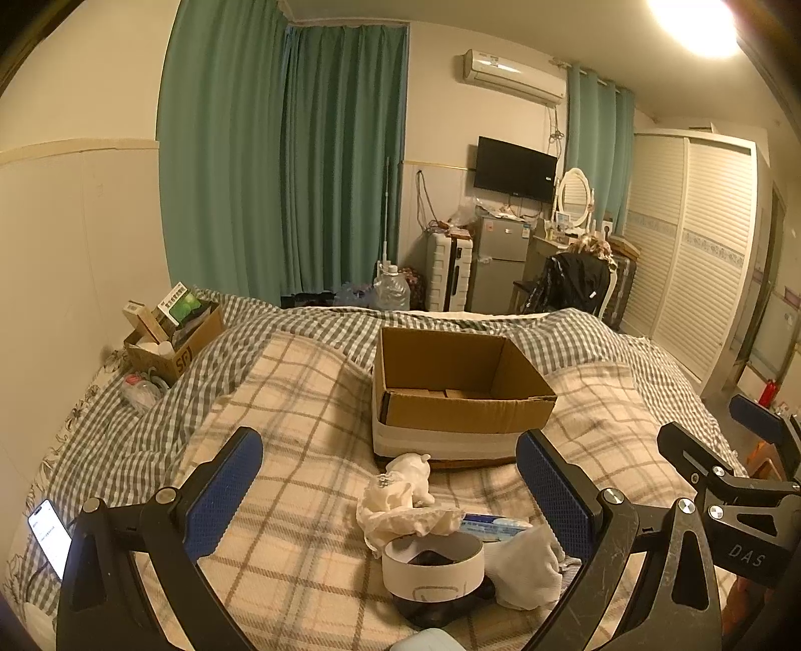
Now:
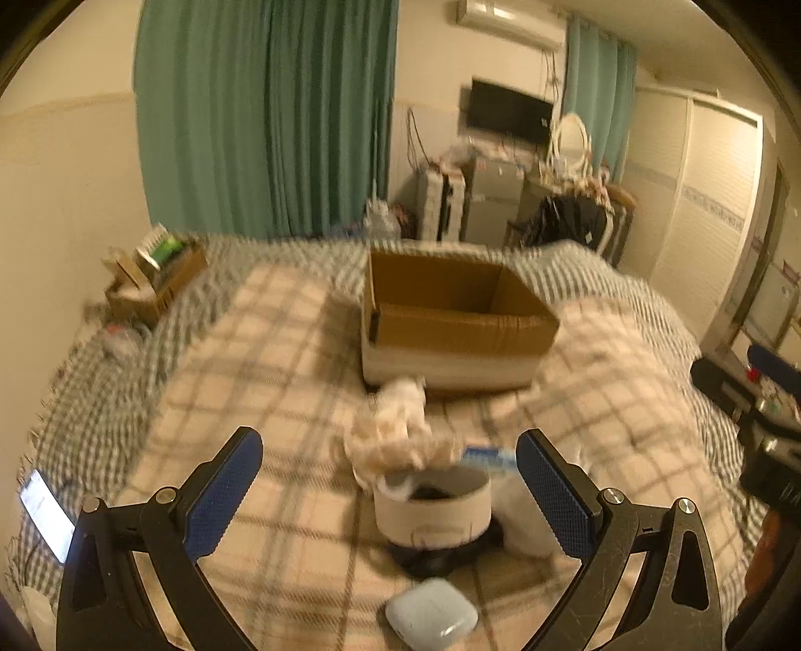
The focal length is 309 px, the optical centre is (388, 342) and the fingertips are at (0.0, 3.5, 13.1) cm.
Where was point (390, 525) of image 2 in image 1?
[395, 583]
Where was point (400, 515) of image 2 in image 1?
[404, 575]
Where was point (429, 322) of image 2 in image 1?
[435, 403]
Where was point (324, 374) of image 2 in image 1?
[338, 446]
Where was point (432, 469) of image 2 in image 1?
[434, 535]
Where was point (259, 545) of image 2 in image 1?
[280, 596]
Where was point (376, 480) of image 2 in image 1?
[384, 546]
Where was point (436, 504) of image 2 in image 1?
[435, 567]
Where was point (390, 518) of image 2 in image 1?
[395, 578]
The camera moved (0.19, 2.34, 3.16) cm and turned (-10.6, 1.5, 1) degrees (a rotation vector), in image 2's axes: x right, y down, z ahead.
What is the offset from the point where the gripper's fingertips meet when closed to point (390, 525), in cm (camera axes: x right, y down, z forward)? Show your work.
In image 1: (395, 583)
Lens distortion: too large to triangulate
Depth ≈ 15.9 cm
Right of the camera ≈ 0.1 cm
Down from the camera ≈ 10.8 cm
Offset = (right, down, depth) - fingertips = (0.1, 10.8, 15.9) - (0.0, 3.5, 13.1) = (0.1, 7.3, 2.8) cm
If I closed now, would that point be between the fingertips? no
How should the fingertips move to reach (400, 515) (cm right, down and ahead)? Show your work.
In image 1: (404, 575)
Lens distortion: too large to triangulate
Depth ≈ 15.5 cm
Right of the camera ≈ 0.7 cm
Down from the camera ≈ 9.8 cm
Offset = (right, down, depth) - fingertips = (0.7, 9.8, 15.5) - (0.0, 3.5, 13.1) = (0.7, 6.3, 2.4) cm
If I closed now, would that point be between the fingertips? no
